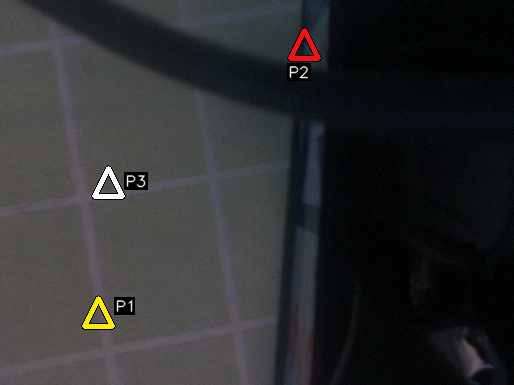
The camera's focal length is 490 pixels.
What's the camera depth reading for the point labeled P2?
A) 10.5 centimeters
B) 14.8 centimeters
B)

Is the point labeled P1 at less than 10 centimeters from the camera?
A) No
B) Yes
A)

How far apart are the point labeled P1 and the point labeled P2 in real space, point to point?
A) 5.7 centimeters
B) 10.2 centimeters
B)

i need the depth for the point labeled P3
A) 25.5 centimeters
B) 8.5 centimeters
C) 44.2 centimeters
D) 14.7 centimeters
D)

